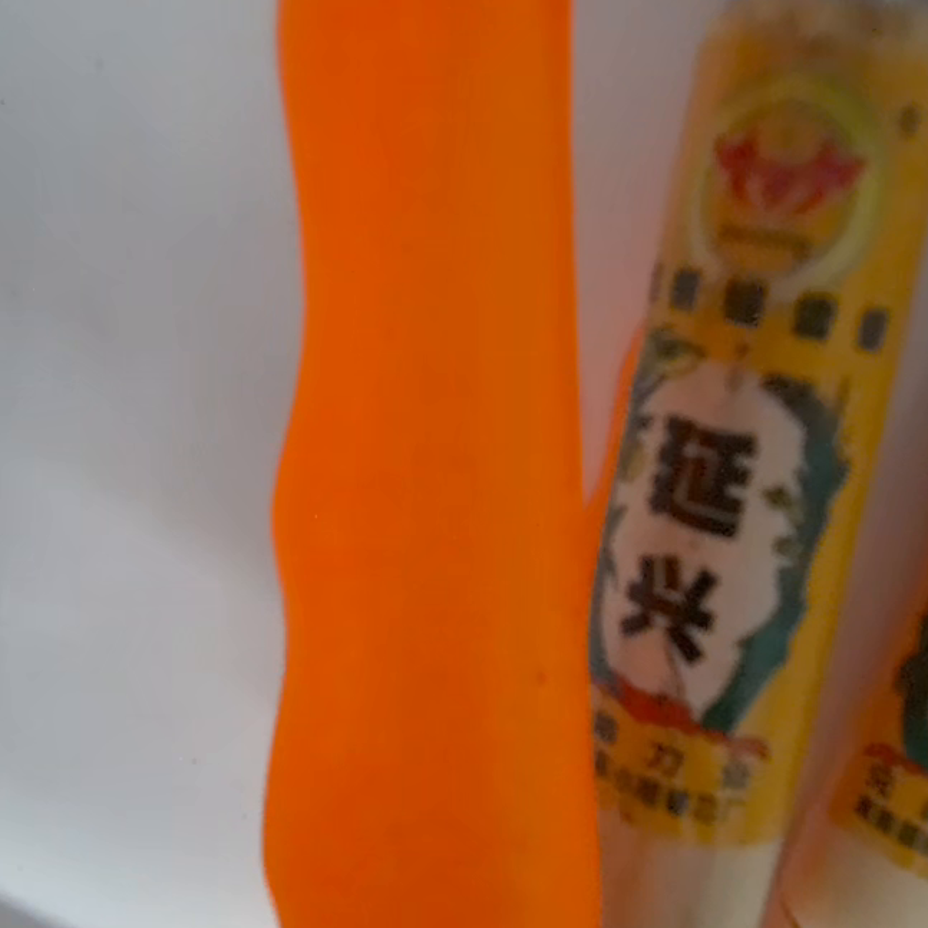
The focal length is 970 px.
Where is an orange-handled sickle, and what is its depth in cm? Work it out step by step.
Position in the image: (435, 877)
Edges: (279, 571), (582, 565)
Apparent span = √((582 − 279)² + (571 − 565)²) = 303 px
Real span ≈ 2.5 cm
Distance from the camera = focal length × real span / apparent span = 970 × 2.5 / 303 = 8.0 cm
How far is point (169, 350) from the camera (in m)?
0.124
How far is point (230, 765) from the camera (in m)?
0.143
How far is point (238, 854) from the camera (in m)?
0.148
